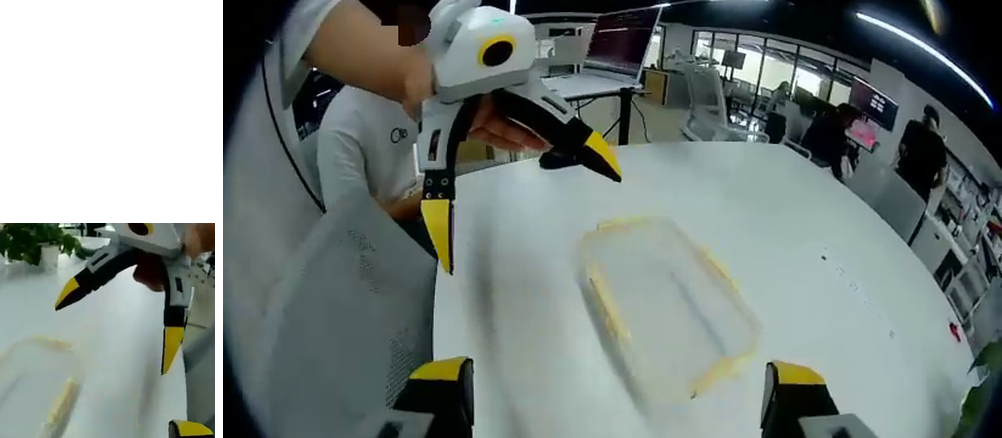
Question: Which is farther out, pixel (x=147, y=248) or the potted plant at (x=36, y=235)?
Answer: potted plant at (x=36, y=235)

Question: How far is pixel (x=39, y=352) located from the potted plant at (x=36, y=235)? Use inches.
Answer: 19.9

Question: If you measured from the camera, would pixel (x=201, y=289) or pixel (x=108, y=377) be closer?
Answer: pixel (x=108, y=377)

Question: Is pixel (x=158, y=306) located more distant from the camera compared to pixel (x=29, y=278)?
Answer: no

Question: How far into the scene is pixel (x=39, y=352), counting from the camera? Use inches.
Answer: 13.1

Question: what is distance of pixel (x=73, y=396) to the camera
Use inches.
Answer: 10.4

